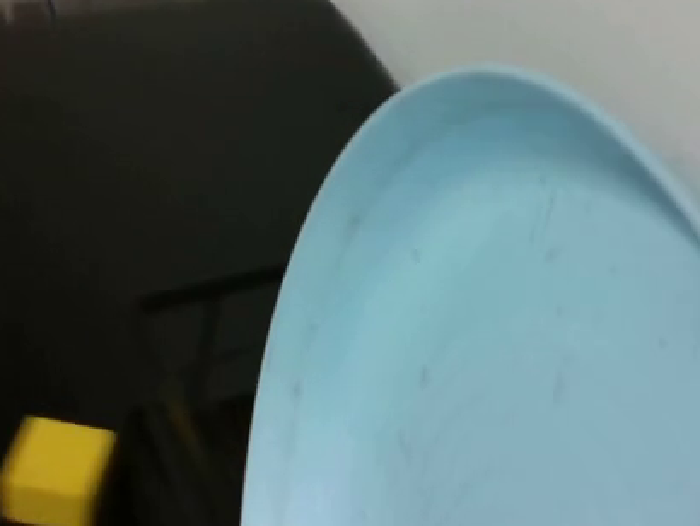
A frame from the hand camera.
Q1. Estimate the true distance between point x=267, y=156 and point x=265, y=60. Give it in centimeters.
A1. 9.0 cm

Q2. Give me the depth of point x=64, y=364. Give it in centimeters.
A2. 53.3 cm

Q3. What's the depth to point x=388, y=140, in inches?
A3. 8.2 in

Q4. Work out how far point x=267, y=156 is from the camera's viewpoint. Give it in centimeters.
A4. 65.2 cm

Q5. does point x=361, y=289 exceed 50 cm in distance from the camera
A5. nope

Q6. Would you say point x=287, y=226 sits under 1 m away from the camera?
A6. yep

